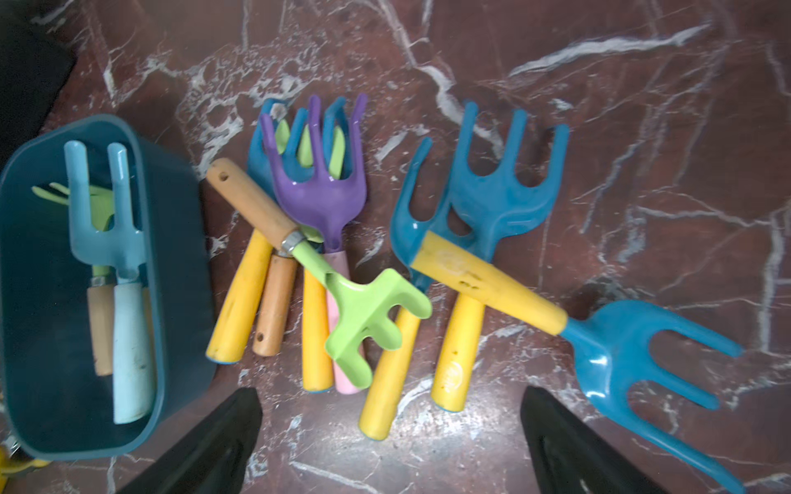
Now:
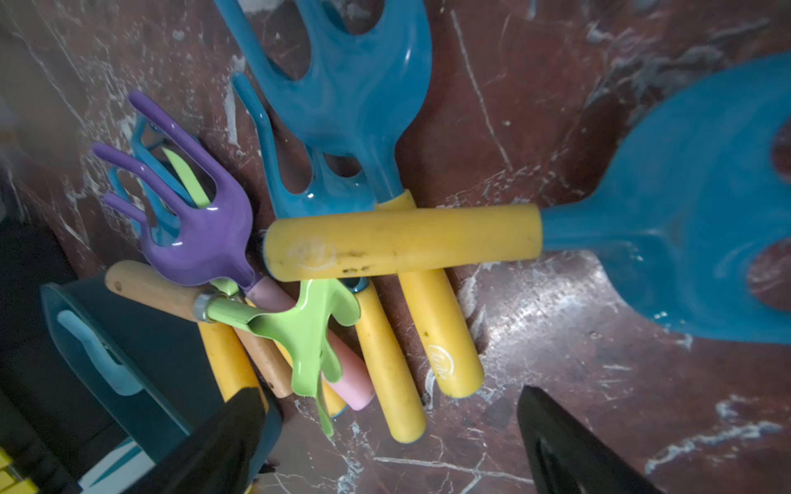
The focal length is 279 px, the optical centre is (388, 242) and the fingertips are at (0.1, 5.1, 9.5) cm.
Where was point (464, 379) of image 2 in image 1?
[459, 397]
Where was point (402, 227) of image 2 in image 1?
[506, 280]
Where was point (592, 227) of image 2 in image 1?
[584, 334]
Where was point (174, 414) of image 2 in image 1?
[157, 310]
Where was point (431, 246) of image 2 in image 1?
[515, 298]
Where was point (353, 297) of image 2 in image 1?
[427, 301]
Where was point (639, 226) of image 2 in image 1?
[602, 345]
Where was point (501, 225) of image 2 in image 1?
[549, 309]
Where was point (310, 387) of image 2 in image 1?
[336, 350]
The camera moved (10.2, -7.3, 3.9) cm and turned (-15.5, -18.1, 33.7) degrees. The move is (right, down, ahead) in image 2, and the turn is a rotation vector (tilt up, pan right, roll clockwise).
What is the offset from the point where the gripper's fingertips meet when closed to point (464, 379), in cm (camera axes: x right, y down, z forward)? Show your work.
Same point in image 1: (459, 397)
Lens distortion: small
Without the rotation = (459, 397) rotated by (15.5, 18.1, -33.7) degrees = (613, 236)
Parallax in x = 613 - 464 = 149 px
Pixels from centre = 613 - 388 = 225 px
Depth = (focal length * move right - pixels from centre * move ahead) / parallax = (279 * 10.2 - 225 * 3.9) / 149 = (2845.8 - 877.5) / 149 = 1968.3 / 149 = 13.2 cm
Right of the camera ~ 3.6 cm
Down from the camera ~ 6.1 cm
From the fingertips = (right, down, depth) - fingertips = (3.6, 6.1, 13.2) - (0.1, 5.1, 9.5) = (3.5, 1.0, 3.7) cm
Would closing now pinch that exact spot? no
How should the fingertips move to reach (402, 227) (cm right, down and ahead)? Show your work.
Same point in image 1: (506, 280)
Lens distortion: small
Without the rotation = (506, 280) rotated by (15.5, 18.1, -33.7) degrees = (610, 86)
Parallax in x = 610 - 402 = 208 px
Pixels from centre = 610 - 388 = 222 px
Depth = (focal length * move right - pixels from centre * move ahead) / parallax = (279 * 10.2 - 222 * 3.9) / 208 = (2845.8 - 865.8) / 208 = 1980 / 208 = 9.5 cm
Right of the camera = (x - centre x) * depth / focal length = (402 - 388) * 9.5 / 279 = 0.5 cm
Down from the camera = (y - centre y) * depth / focal length = (227 - 242) * 9.5 / 279 = -0.5 cm
From the fingertips = (right, down, depth) - fingertips = (0.5, -0.5, 9.5) - (0.1, 5.1, 9.5) = (0.4, -5.6, 0.0) cm
Would closing now pinch that exact spot? no
